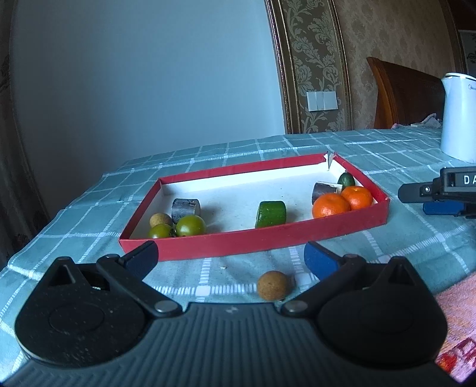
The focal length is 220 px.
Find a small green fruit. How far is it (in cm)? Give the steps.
Pixel: (190, 225)
Edges: (176, 226), (206, 224)
Span in the image = sqrt((206 - 176)**2 + (226 - 224)**2) = 30 px
Actual span ~ 3.3 cm
Depth = focal length * actual span / span in the image = 220 * 3.3 / 30 = 24.2 cm
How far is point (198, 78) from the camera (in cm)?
83.2
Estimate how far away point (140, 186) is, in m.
0.467
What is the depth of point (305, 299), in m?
0.063
